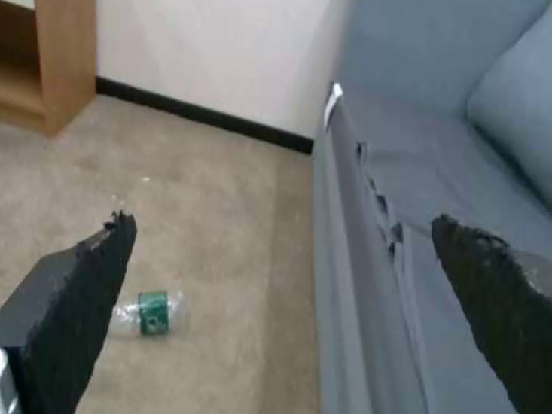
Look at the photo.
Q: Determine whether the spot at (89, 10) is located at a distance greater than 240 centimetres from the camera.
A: no
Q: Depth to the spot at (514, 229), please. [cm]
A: 63.7 centimetres
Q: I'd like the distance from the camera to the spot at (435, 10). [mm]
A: 1053 millimetres
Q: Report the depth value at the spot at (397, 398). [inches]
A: 14.5 inches
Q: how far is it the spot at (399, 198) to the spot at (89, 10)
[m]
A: 1.113 metres
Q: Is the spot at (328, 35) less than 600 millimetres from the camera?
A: no
